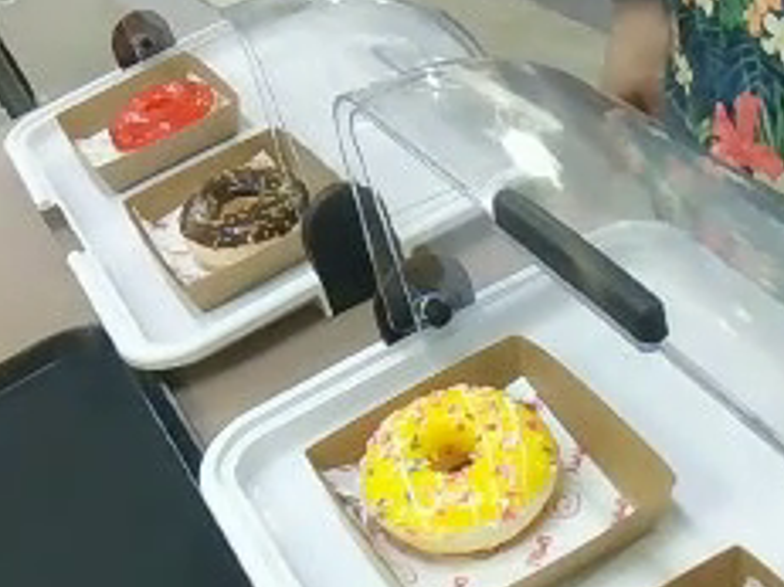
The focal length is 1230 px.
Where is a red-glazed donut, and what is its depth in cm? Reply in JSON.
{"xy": [168, 106], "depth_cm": 94.7}
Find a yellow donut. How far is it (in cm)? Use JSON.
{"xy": [463, 463], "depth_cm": 58.5}
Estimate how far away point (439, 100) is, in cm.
55.5
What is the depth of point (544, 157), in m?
0.50
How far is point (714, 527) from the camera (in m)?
0.54
